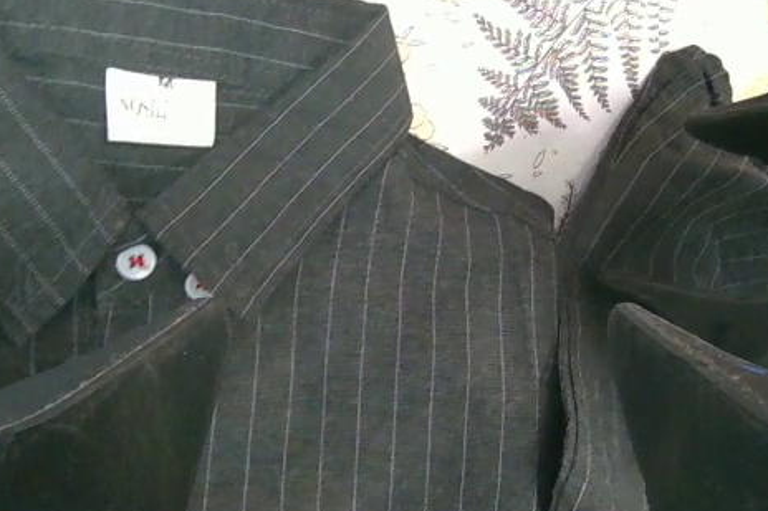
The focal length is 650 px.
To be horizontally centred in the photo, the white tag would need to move right.
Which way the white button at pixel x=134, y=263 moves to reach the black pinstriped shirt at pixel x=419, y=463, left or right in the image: right.
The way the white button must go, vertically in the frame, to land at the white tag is up.
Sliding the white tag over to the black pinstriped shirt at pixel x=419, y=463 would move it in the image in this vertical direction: down.
